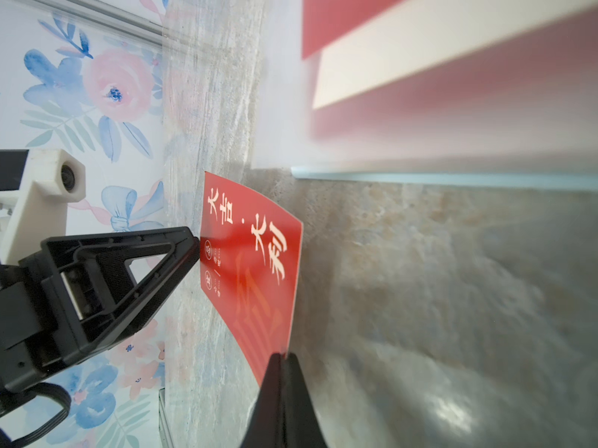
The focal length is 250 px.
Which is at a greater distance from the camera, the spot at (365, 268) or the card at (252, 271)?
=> The card at (252, 271) is deeper.
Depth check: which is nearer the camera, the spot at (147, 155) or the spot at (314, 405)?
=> Closer: the spot at (314, 405)
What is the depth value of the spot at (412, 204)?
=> Maybe 3.1 inches.
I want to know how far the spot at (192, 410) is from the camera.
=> About 11.5 inches.
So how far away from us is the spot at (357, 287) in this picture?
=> 3.8 inches, roughly.
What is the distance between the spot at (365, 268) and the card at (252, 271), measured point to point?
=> It's about 2.4 inches.
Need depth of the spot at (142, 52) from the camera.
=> About 21.4 inches.
